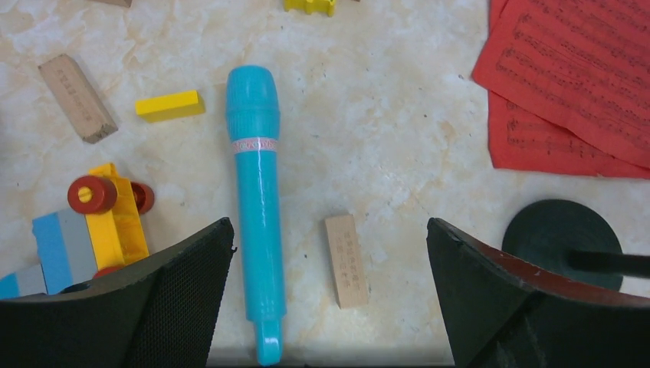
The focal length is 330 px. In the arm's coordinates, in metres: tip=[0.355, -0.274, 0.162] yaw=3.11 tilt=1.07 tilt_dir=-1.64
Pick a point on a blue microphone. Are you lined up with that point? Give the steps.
Blue microphone: pixel (256, 199)
Going straight down, the gripper lands at: (318, 238)
Gap right in the picture ~ -0.049 m
Gap up in the picture ~ 0.027 m
Picture right, in the arm's axes = (cos(yaw), sin(yaw)) = (cos(3.11), sin(3.11)) = (-1.000, 0.032)
Picture up, in the arm's axes = (-sin(yaw), cos(yaw)) = (-0.032, -1.000)
Move = gap right * picture right + gap up * picture up = -0.049 * (-1.000, 0.032) + 0.027 * (-0.032, -1.000) = (0.048, -0.029) m
New position = tip + move = (0.355, -0.274) + (0.048, -0.029) = (0.403, -0.303) m
Length of the move = sqrt(0.048**2 + (-0.029)**2) = 0.056 m
Lined up (within 0.02 m)? 0.056 >= 0.02, so no
